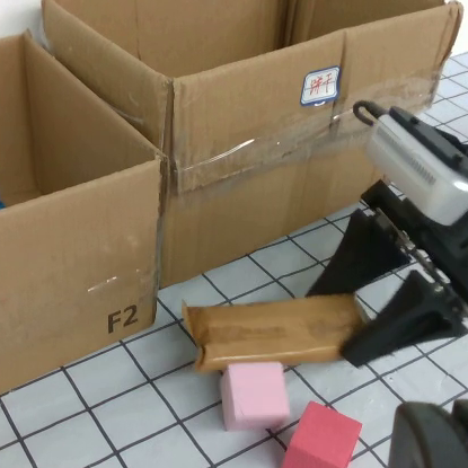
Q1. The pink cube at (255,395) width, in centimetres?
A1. about 4.3 cm

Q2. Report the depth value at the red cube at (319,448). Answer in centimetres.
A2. about 40.2 cm

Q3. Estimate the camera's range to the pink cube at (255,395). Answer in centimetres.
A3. about 43.4 cm

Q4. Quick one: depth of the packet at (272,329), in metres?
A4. about 0.460 m

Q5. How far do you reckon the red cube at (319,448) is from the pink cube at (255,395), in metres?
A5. about 0.053 m

